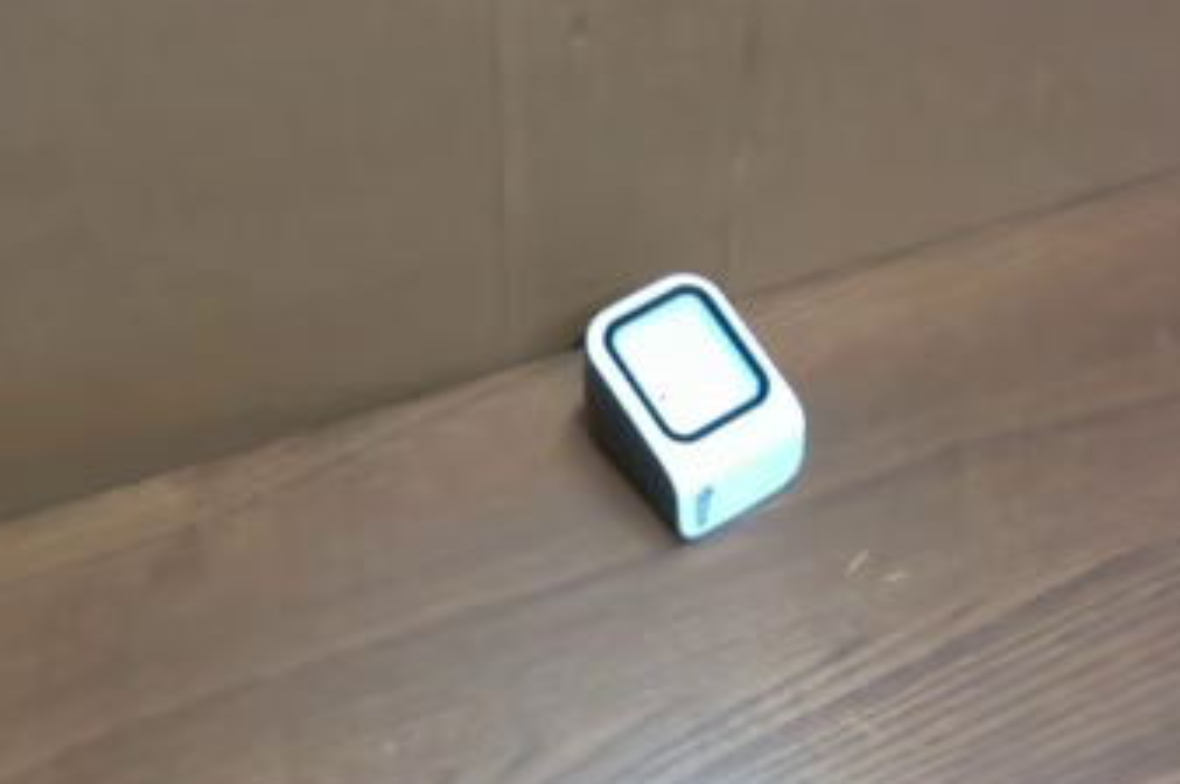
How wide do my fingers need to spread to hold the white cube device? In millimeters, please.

103

